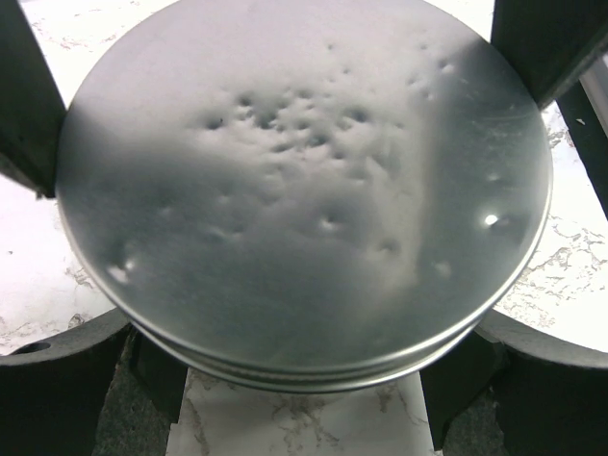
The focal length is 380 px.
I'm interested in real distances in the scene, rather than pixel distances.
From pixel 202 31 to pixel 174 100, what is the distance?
17mm

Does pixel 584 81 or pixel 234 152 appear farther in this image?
pixel 584 81

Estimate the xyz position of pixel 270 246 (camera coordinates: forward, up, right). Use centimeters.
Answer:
(5.7, -0.3, -0.5)

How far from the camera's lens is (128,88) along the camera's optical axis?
0.066m

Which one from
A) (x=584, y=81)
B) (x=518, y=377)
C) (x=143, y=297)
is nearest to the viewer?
(x=518, y=377)

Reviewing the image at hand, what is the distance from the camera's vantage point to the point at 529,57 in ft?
0.220

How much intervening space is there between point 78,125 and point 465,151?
0.214 ft

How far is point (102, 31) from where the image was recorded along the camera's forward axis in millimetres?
226

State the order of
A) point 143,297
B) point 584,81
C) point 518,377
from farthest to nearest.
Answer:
point 584,81, point 143,297, point 518,377

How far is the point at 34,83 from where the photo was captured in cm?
6.1

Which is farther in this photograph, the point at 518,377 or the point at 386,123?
the point at 386,123

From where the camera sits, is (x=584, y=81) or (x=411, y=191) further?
(x=584, y=81)

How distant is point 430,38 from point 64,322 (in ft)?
0.520

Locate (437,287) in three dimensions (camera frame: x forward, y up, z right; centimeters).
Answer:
(5.6, -0.9, 2.0)

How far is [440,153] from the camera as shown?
63mm

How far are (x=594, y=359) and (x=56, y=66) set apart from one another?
26.6cm

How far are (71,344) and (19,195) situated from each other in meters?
0.139

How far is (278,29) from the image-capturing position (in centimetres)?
7.1

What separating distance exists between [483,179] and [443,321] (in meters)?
0.024

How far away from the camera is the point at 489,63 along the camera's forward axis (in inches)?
2.75

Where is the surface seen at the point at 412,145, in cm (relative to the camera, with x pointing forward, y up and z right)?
(6.3, 1.4, 1.8)

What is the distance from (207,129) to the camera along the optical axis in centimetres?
6.3

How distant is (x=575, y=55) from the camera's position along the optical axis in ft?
0.194
